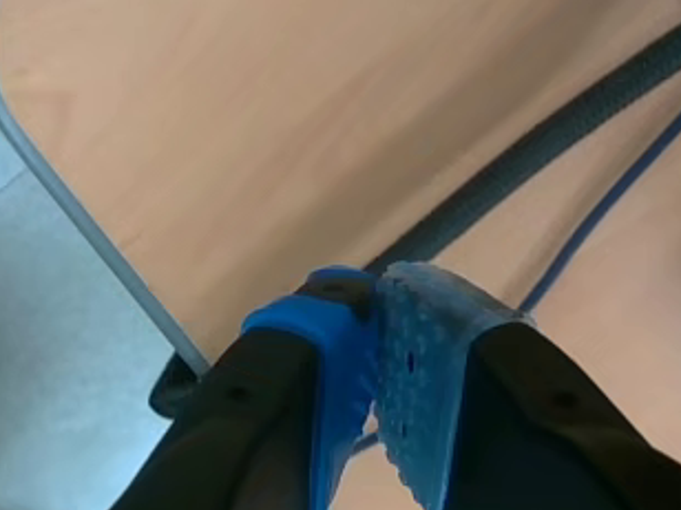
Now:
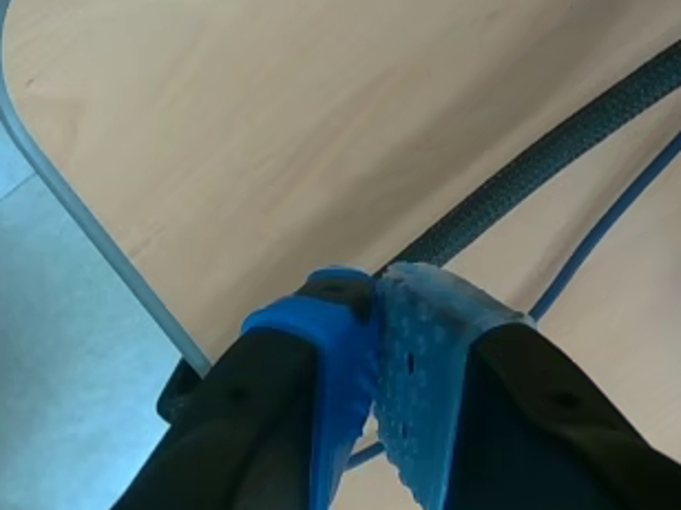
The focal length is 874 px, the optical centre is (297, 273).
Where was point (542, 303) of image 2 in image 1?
[533, 296]
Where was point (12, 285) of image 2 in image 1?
[6, 280]
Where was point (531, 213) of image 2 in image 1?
[523, 204]
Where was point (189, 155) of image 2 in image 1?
[179, 147]
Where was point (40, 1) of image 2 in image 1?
out of view
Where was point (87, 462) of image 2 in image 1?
[82, 457]
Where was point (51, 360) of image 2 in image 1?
[46, 356]
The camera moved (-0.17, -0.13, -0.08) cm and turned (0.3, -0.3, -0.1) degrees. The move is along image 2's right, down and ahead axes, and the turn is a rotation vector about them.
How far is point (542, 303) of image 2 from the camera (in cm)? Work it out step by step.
Match in image 1: (533, 296)
Lens distortion: small
Without the rotation = (533, 296) rotated by (-0.3, 0.3, 0.1) degrees = (538, 301)
Disparity in x = 538 − 542 = -4 px, too small to triangulate
Depth by eye ≈ 35.5 cm
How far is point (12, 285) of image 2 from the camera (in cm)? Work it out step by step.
Match in image 1: (6, 280)
Lens distortion: small
Without the rotation = (6, 280) rotated by (-0.3, 0.3, 0.1) degrees = (11, 284)
Disparity in x = 11 − 12 = -1 px, too small to triangulate
Depth by eye ≈ 108.4 cm
